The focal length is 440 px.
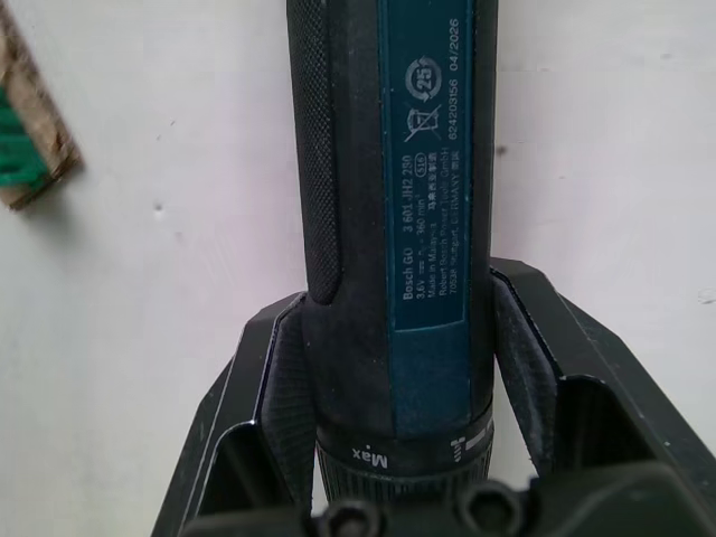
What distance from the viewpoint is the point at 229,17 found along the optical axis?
0.097 m

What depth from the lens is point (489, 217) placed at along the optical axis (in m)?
0.076

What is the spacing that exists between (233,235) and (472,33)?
0.242 ft

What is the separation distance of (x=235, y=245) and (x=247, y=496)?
2.58 inches

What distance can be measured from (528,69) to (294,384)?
0.083 meters

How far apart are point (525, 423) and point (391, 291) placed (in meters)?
0.032

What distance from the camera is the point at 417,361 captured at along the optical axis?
0.077 metres

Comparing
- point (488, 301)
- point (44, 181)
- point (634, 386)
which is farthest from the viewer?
point (44, 181)

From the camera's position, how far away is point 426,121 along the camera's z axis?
0.066 metres

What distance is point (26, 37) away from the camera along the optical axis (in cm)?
10.3

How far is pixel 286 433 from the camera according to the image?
0.071 m

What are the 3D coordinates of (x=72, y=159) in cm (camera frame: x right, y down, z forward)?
(-7.3, -2.7, 11.1)

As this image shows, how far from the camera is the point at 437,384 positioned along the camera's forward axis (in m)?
0.079

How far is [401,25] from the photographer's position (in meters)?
0.063

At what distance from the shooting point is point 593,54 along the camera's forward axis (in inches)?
3.72

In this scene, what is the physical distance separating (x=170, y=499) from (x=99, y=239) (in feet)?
0.274

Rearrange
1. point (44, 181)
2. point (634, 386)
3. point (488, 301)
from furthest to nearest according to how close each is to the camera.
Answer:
1. point (44, 181)
2. point (488, 301)
3. point (634, 386)

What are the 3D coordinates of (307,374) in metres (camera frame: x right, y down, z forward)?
(-0.010, 0.022, 0.088)

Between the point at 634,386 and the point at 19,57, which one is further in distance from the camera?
the point at 19,57

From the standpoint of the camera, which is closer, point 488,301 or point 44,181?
point 488,301

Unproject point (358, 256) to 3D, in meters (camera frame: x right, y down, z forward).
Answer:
(0.000, -0.001, 0.073)

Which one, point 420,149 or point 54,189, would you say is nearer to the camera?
point 420,149
